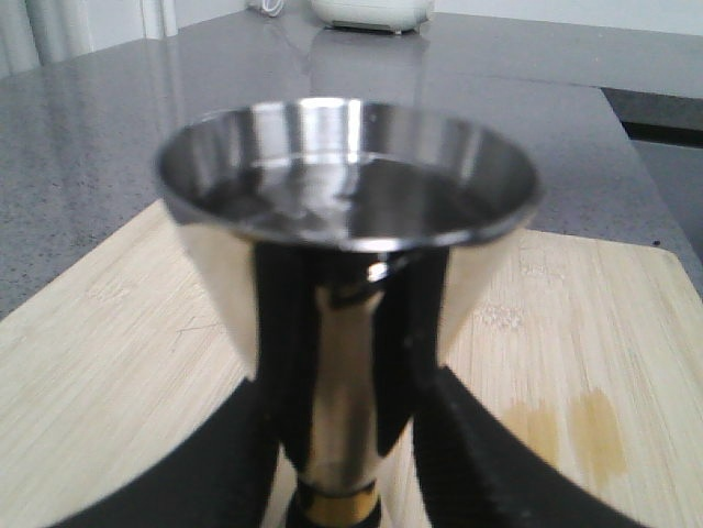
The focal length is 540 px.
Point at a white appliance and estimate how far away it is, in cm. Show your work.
Position in the image: (387, 15)
Edges: (319, 16), (432, 16)
Apparent span = 432 - 319 = 113 px
Physical span ≈ 19.6 cm
Distance from the camera = focal length * physical span / apparent span = 540 * 19.6 / 113 = 93.7 cm
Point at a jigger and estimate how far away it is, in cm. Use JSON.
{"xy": [331, 217], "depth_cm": 8.9}
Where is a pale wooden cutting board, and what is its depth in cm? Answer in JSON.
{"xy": [579, 345], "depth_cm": 21.4}
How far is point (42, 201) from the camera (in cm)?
33.5
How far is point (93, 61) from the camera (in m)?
0.657
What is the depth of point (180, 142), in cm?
7.6
